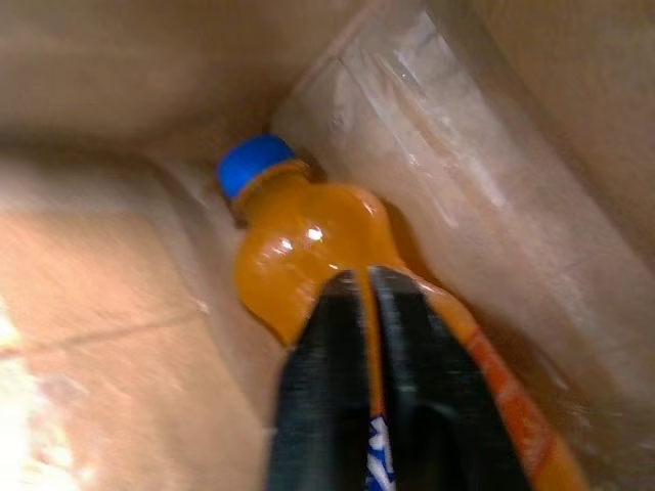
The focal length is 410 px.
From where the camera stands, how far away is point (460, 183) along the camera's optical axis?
12.8 centimetres

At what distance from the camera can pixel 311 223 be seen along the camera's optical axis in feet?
0.391

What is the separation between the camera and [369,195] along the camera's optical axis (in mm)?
119

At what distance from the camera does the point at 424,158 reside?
0.434 feet

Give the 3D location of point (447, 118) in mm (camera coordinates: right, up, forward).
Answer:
(39, 40, 126)

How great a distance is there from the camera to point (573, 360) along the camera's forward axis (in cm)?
12.1

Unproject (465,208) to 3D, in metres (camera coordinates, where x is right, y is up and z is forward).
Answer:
(0.045, 0.012, 0.129)

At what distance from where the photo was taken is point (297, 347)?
7.4 cm

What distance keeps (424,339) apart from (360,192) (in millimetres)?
60

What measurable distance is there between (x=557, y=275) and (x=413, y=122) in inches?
2.55

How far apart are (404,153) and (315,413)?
9.8cm

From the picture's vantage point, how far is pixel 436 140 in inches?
5.08

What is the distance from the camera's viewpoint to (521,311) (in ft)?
0.416

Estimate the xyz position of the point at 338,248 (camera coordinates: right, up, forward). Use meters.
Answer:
(0.004, -0.001, 0.117)

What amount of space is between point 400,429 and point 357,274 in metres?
0.037

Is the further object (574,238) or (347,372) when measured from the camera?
(574,238)

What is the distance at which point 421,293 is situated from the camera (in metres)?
0.081

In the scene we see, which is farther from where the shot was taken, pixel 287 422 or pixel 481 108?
pixel 481 108

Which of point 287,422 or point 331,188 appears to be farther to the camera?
point 331,188

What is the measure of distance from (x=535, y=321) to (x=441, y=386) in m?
0.078

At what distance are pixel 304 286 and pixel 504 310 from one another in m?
0.065
